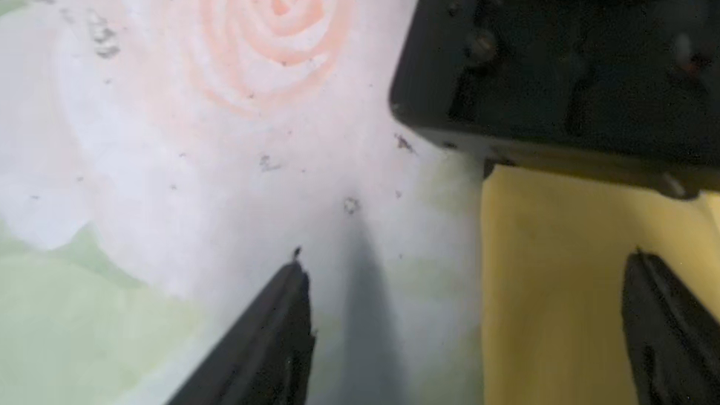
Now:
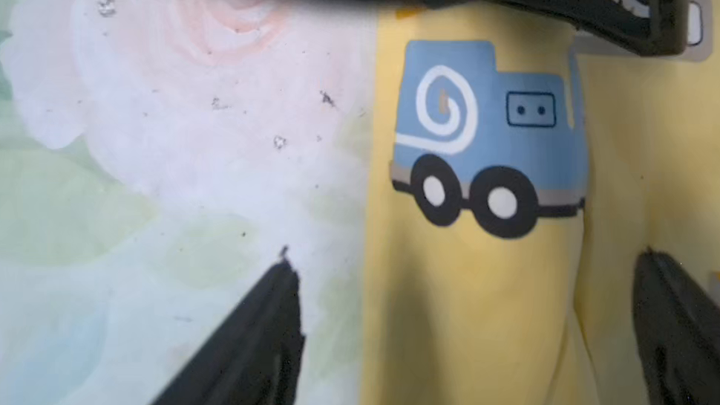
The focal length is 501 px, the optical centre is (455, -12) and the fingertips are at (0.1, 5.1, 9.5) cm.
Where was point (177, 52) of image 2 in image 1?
[207, 99]
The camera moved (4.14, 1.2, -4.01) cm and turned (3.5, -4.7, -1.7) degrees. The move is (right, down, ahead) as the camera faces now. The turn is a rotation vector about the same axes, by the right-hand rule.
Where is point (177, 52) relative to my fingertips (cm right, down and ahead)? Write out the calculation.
Same point in image 1: (207, 99)
Lens distortion: small
With the camera's turn undone = (207, 99) rotated by (-3.5, 4.7, 1.7) degrees = (250, 120)
Shift in x = 250 − 177 = 73 px
Pixels from centre = 250 − 455 = -205 px
Depth = (focal length × move right − pixels from centre × move ahead) ÷ shift = (501 × 4.14 − (-205) × (-4.01)) ÷ 73 = (2074.14 − 822.05) ÷ 73 = 1252.09 ÷ 73 = 17.2 cm
Right of the camera ≈ -9.6 cm
Down from the camera ≈ 2.0 cm
Offset = (right, down, depth) − fingertips = (-9.6, 2.0, 17.2) − (0.1, 5.1, 9.5) = (-9.7, -3.1, 7.7) cm
Between the fingers? no
